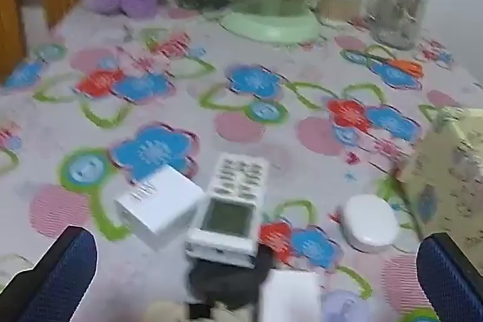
Query: For someone opposite the camera, to bring the remote control closer to the round compact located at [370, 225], should I say move it to your right or left?
Result: left
Query: If the remote control is pushed straight away from the round compact, which way does the remote control slide in the image, right or left?
Result: left
